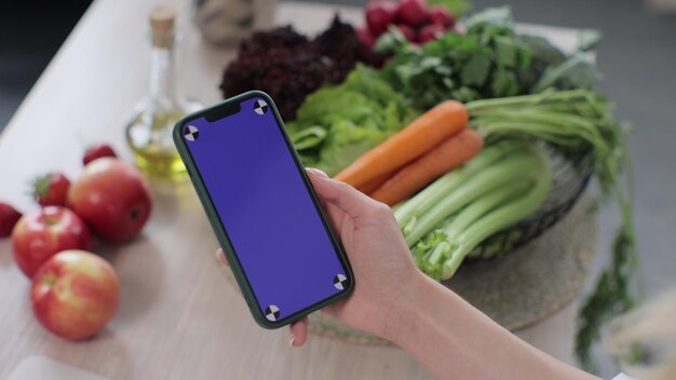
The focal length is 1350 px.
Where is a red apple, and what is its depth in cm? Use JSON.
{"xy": [75, 294], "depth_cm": 107.6}
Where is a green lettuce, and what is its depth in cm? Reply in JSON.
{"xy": [347, 120], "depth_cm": 120.0}
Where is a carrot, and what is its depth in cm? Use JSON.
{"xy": [407, 144], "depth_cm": 116.2}
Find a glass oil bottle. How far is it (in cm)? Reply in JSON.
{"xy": [159, 105], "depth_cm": 126.4}
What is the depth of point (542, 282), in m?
1.186
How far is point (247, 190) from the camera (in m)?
1.004
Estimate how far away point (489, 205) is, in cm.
116.0
